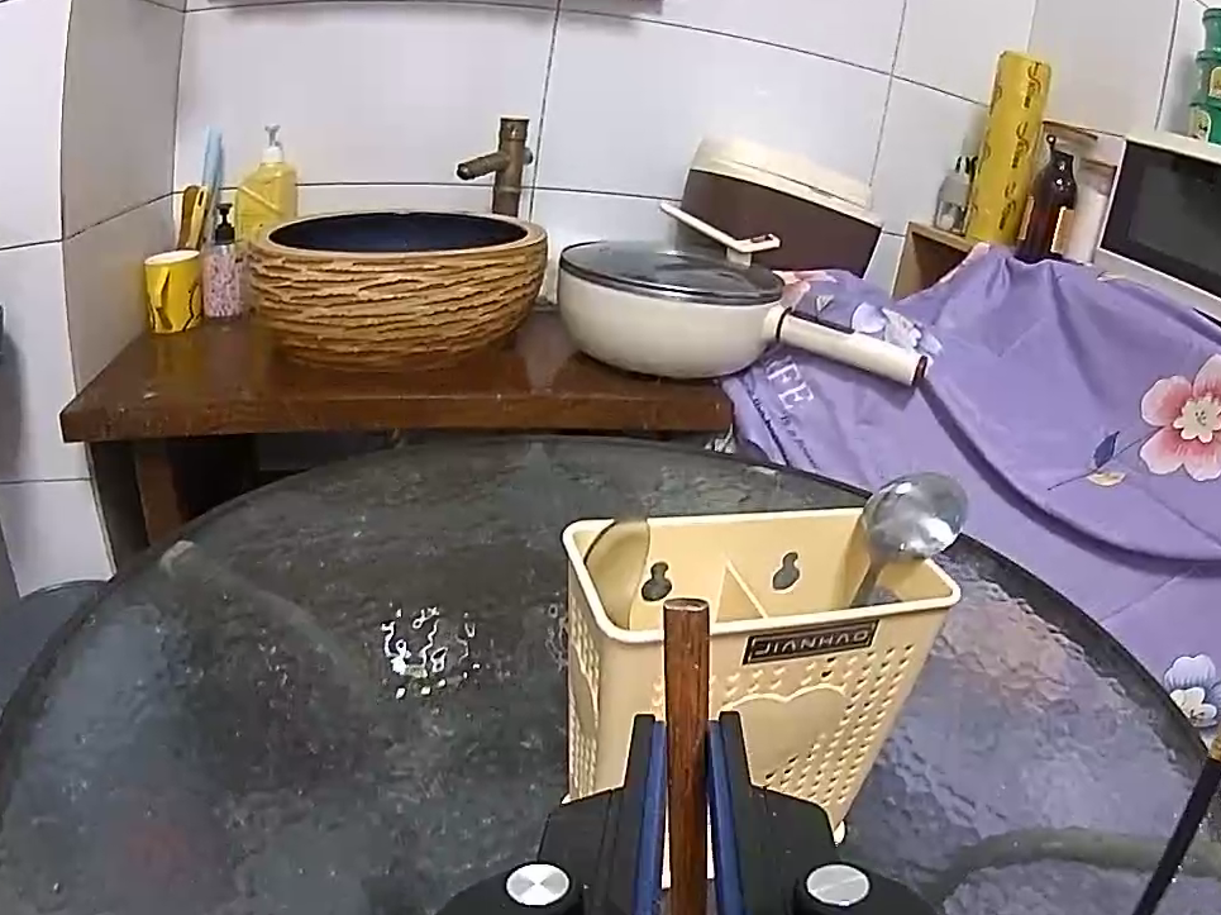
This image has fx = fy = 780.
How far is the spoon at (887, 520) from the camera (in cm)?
33.4
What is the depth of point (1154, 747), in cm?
45.8
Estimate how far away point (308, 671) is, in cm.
41.2
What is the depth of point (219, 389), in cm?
73.9
